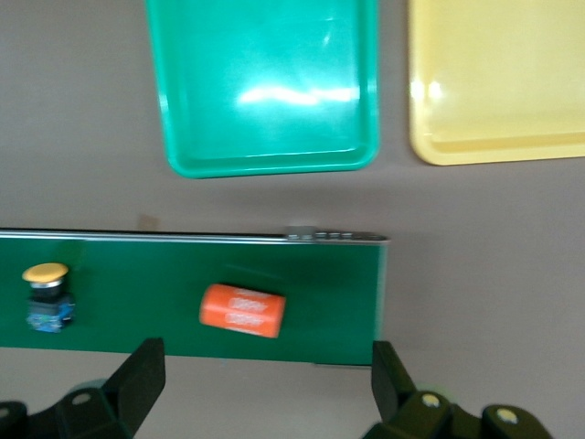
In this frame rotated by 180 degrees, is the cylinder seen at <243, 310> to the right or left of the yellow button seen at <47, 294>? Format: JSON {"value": "left"}
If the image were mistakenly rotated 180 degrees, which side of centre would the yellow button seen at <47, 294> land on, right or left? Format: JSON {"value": "right"}
